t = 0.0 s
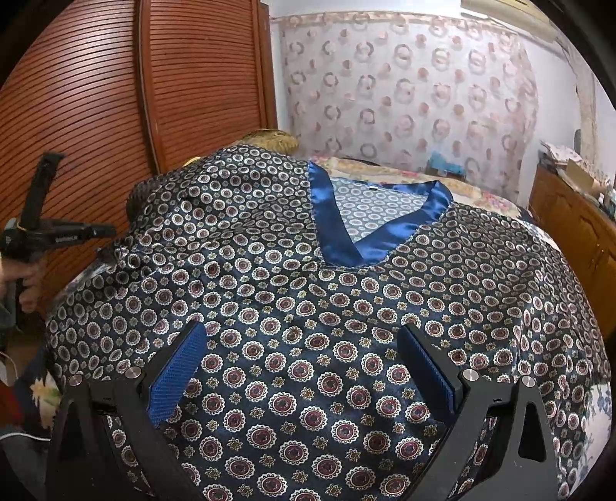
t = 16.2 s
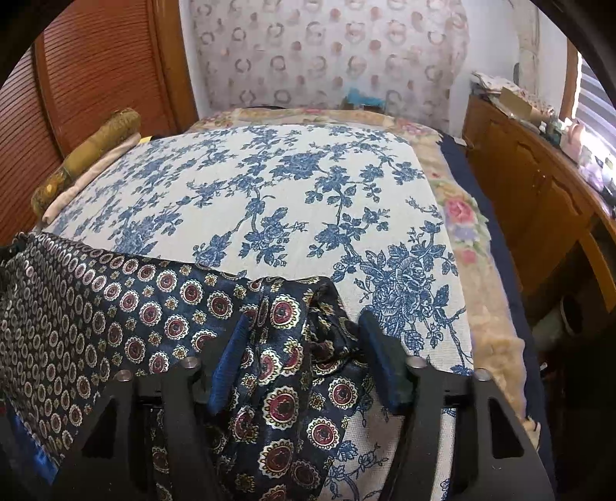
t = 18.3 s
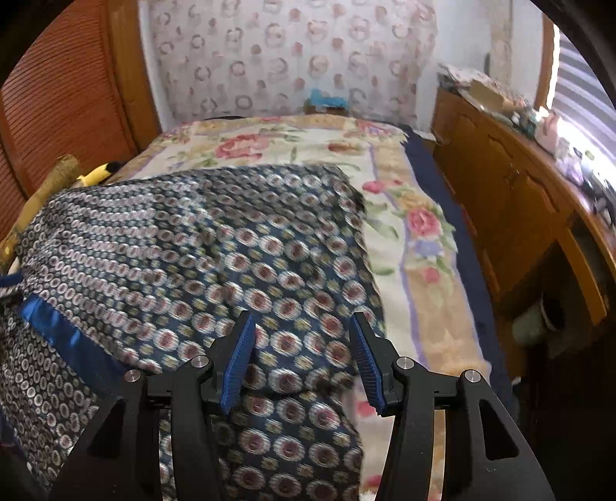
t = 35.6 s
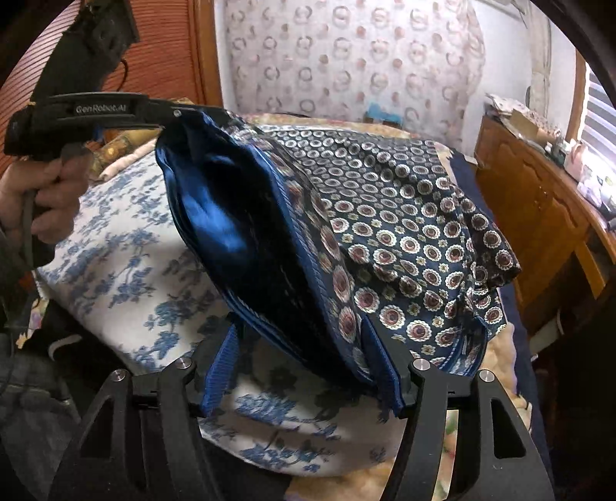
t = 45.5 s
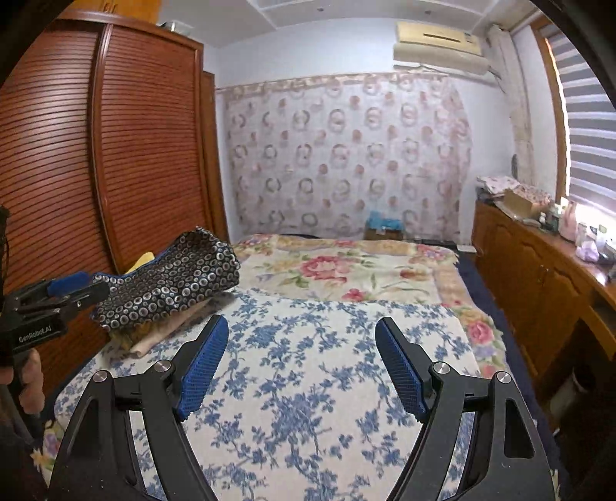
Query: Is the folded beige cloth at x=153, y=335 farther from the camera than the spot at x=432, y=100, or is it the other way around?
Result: The spot at x=432, y=100
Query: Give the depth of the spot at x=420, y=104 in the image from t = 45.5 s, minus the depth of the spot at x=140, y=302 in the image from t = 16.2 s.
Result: 1.42 metres
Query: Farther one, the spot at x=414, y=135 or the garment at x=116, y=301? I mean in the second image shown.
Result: The spot at x=414, y=135
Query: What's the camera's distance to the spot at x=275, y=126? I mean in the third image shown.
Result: 1.10 metres
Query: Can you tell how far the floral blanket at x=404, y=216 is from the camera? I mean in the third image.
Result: 0.63 metres
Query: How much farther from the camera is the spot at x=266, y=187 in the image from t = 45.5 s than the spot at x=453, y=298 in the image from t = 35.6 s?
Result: 2.10 metres
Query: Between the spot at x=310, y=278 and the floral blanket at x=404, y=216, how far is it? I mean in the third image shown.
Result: 0.57 metres
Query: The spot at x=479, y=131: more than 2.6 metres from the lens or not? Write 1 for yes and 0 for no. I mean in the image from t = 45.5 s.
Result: 0
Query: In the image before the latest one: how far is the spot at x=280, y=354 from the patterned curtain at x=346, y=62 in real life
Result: 2.21 metres
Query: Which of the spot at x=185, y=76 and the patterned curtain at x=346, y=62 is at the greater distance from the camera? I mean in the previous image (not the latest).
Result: The patterned curtain at x=346, y=62
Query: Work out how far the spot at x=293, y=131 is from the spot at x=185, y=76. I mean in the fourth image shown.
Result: 1.25 metres
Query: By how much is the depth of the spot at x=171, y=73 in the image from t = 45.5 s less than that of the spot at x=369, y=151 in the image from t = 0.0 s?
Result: 1.05 metres
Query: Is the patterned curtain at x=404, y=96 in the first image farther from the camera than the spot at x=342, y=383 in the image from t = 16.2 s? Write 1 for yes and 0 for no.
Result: 1
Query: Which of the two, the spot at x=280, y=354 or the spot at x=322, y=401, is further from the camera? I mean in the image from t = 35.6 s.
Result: The spot at x=280, y=354
